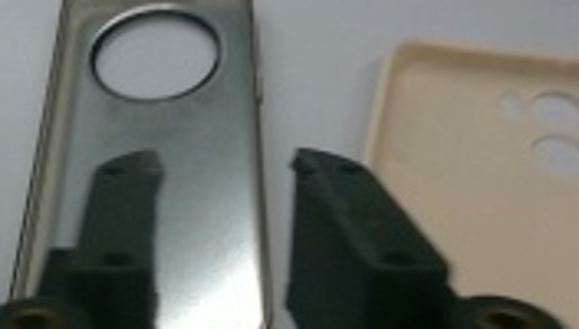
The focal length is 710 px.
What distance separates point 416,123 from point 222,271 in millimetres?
91

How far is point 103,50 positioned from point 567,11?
0.614ft

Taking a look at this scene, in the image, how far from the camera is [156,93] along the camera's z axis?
27.0 cm

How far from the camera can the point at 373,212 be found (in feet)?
0.271

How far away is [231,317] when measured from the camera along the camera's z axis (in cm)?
21.0

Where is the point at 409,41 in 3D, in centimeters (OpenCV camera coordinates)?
(4.4, -4.7, 28.1)

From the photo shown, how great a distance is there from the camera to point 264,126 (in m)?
0.261

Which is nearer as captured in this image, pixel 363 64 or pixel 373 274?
pixel 373 274

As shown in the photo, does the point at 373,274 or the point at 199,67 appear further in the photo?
the point at 199,67

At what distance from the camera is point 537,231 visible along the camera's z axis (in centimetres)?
23.5

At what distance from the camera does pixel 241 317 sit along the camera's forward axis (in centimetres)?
21.0

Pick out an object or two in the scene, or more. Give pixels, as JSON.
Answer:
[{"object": "case", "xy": [159, 152]}]

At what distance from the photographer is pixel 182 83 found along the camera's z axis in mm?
274

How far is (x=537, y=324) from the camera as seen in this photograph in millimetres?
70

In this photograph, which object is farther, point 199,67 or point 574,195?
point 199,67

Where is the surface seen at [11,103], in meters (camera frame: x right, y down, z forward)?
(-0.108, -0.024, 0.263)
